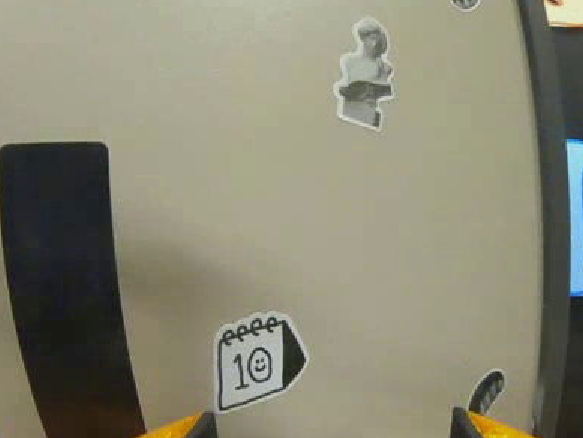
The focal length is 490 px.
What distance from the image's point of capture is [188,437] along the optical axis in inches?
4.94

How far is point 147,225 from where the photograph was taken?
14.4cm

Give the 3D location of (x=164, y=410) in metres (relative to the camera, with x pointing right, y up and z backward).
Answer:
(-0.044, -0.072, -0.144)

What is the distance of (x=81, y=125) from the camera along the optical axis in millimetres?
131

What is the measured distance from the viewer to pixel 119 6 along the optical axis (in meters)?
0.135

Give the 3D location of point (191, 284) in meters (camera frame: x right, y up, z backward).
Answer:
(-0.033, -0.024, -0.152)

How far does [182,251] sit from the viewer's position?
0.151m

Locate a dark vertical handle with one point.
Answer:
(65, 302)

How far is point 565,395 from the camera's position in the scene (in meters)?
0.685

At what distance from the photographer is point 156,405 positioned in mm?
143

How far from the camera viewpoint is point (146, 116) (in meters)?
0.143
